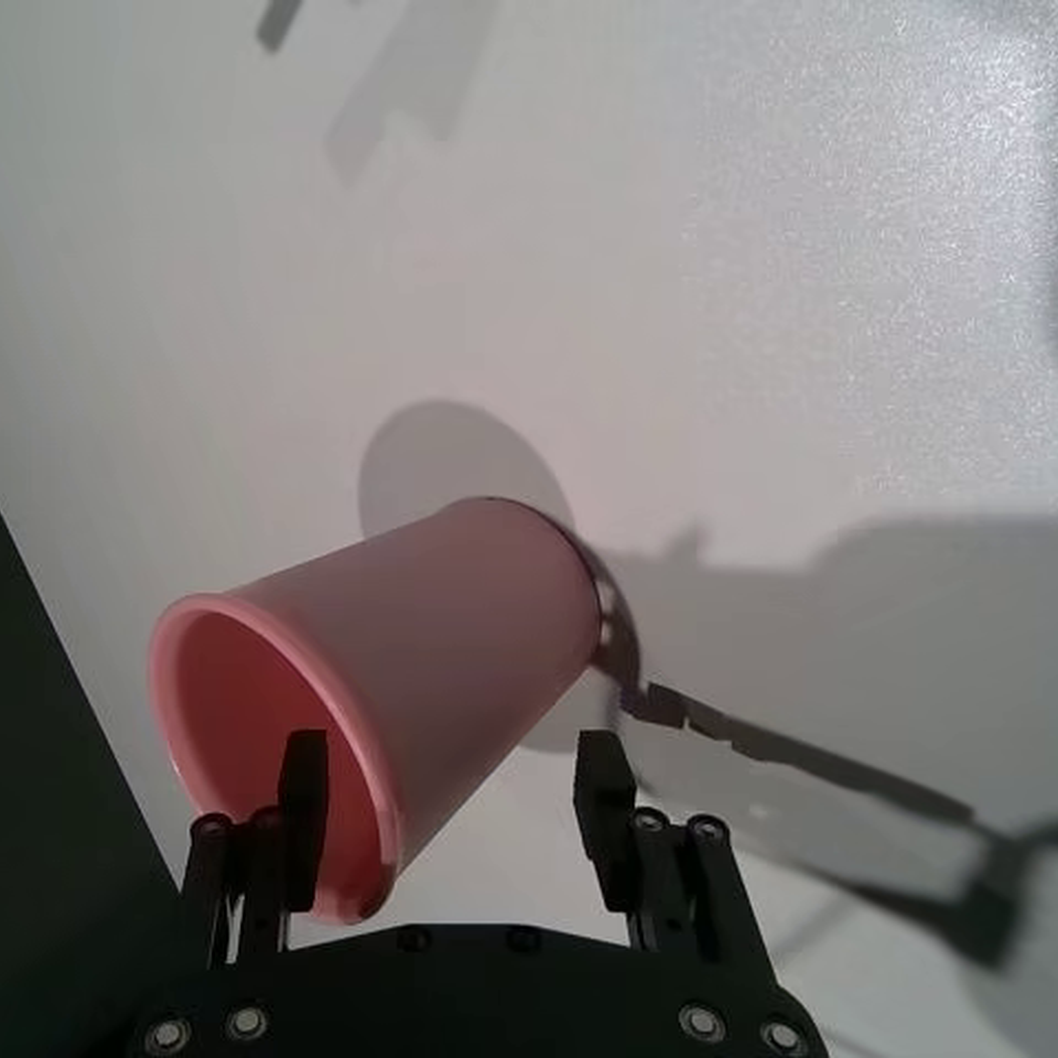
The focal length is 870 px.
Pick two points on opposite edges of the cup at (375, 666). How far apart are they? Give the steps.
Physical size ≈ 5.6 cm
Edge pixels: (270, 575), (493, 769)
Apparent size = √((493 − 270)² + (769 − 575)²) = 296 px
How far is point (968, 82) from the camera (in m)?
0.124
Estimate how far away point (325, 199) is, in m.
0.214
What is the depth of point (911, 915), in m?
0.173
